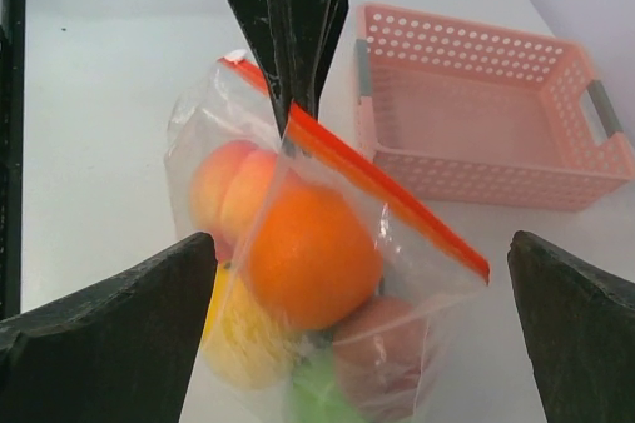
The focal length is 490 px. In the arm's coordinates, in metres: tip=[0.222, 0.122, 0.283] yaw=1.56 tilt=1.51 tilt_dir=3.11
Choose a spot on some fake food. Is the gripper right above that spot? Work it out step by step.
Fake food: at (307, 252)
Where the gripper would land: (277, 416)
Error right in the image ≈ -0.011 m (measured parallel to the ground, though from here the point appears right of the landing spot)
Error up in the image ≈ 0.020 m
Image right, in the arm's axes = (cos(yaw), sin(yaw)) = (cos(1.56), sin(1.56)) = (0.011, 1.000)
Image up, in the arm's axes = (-sin(yaw), cos(yaw)) = (-1.000, 0.011)
Move = error right × image right + error up × image up = -0.011 × (0.011, 1.000) + 0.020 × (-1.000, 0.011) = (-0.020, -0.011) m
New position = tip + move = (0.222, 0.122) + (-0.020, -0.011) = (0.202, 0.111) m
Length of the move = √((-0.020)² + (-0.011)²) = 0.023 m
Lined up (within 0.02 m)? 0.023 ≥ 0.02, so no
